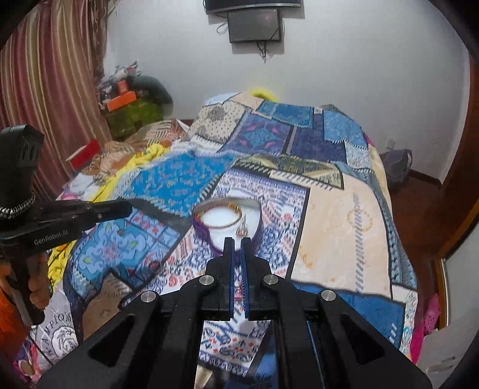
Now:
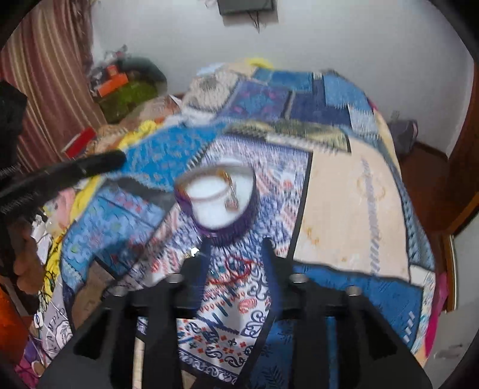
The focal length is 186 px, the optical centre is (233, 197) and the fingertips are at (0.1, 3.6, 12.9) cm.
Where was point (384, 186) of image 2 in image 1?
[372, 218]
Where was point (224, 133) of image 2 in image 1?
[232, 167]
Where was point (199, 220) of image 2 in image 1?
[214, 244]
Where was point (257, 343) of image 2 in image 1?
[262, 343]
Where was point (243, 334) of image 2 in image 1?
[251, 336]
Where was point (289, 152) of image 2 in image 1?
[289, 188]
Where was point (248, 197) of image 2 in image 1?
[255, 227]
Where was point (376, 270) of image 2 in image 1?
[360, 289]
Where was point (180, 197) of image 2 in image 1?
[197, 224]
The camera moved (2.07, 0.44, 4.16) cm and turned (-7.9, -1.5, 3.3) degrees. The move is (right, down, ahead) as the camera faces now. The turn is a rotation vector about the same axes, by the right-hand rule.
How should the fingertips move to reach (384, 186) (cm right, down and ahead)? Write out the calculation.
In image 1: (372, 218)
Lens distortion: too large to triangulate
Depth by eye ≈ 22.4 cm
Right of the camera ≈ 24.4 cm
Down from the camera ≈ -1.9 cm
From the fingertips = (right, down, depth) - fingertips = (24.4, -1.9, 22.4) - (0.1, 3.6, 12.9) = (24.3, -5.5, 9.5) cm
Would closing now pinch that exact spot? no
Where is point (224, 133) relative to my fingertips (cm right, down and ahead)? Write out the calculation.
In image 1: (232, 167)
Lens distortion: too large to triangulate
Depth by eye ≈ 33.3 cm
Right of the camera ≈ -1.8 cm
Down from the camera ≈ -12.1 cm
From the fingertips = (right, down, depth) - fingertips = (-1.8, -12.1, 33.3) - (0.1, 3.6, 12.9) = (-1.9, -15.7, 20.4) cm
Would closing now pinch that exact spot? no
